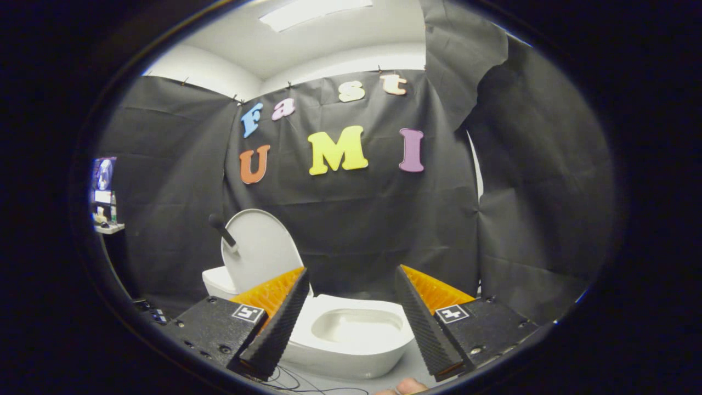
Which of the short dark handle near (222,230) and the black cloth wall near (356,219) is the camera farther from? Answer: The black cloth wall.
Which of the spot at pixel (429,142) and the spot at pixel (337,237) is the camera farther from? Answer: The spot at pixel (337,237).
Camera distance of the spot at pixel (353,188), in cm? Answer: 108.6 centimetres.
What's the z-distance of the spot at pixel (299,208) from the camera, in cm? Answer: 117.0 centimetres.
